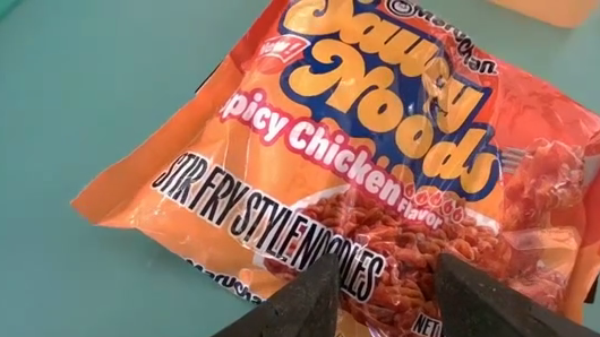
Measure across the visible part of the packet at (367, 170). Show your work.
Physical span ≈ 12.9 cm
Edge pixels: (202, 87), (591, 283)
Span in pixels = sqrt((591 - 202)^2 + (283 - 87)^2) = 436 px
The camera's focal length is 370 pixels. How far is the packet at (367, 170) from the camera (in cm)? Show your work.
Distance from the camera = focal length * physical span / span in pixels = 370 * 12.9 / 436 = 10.9 cm
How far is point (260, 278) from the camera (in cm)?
9.9
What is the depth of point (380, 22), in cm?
11.5
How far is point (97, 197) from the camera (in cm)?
9.5
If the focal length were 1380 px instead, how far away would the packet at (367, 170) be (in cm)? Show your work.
Distance from the camera = focal length * physical span / span in pixels = 1380 * 12.9 / 436 = 40.8 cm
